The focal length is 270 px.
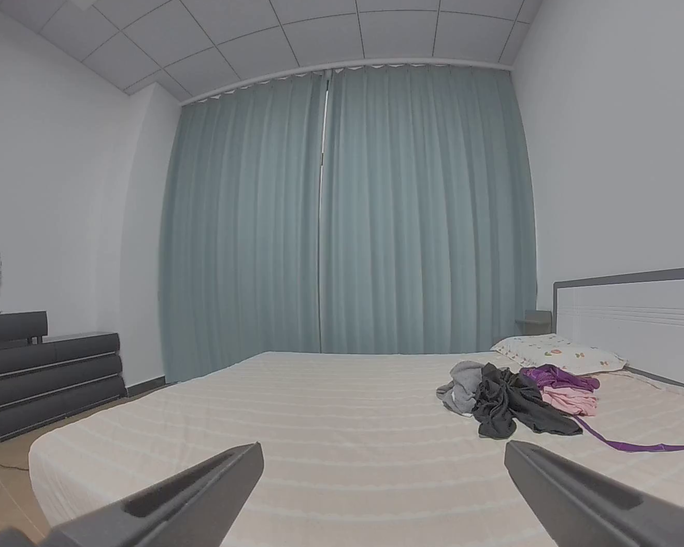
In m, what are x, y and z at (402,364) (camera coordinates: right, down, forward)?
(0.308, 0.468, 1.301)

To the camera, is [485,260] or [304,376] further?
[485,260]

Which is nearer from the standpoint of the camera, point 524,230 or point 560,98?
point 560,98

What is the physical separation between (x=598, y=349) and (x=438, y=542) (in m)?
1.21

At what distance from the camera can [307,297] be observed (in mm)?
2076

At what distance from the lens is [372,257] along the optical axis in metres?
2.01

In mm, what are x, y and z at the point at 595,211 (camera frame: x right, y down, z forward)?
(1336, -399, 1067)

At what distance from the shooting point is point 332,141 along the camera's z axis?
2.18 meters

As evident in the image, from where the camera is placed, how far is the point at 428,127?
80.04 inches

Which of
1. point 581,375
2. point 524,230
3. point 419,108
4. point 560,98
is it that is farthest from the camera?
point 419,108

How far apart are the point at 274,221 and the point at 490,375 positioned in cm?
194.3

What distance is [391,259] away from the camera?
197.9 centimetres

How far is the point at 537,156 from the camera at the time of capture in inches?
65.96

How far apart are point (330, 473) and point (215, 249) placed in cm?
223.0

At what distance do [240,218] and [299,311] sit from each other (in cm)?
94.7

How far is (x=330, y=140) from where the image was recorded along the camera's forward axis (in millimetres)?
2181

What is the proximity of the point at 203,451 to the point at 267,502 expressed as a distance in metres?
0.24

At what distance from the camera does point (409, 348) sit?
1883mm

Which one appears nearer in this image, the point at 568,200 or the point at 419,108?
the point at 568,200

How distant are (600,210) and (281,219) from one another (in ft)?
7.06

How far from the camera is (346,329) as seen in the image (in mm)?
1993

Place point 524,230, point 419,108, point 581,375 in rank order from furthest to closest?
point 419,108
point 524,230
point 581,375

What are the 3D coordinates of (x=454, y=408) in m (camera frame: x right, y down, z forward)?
(0.318, 0.384, 0.661)
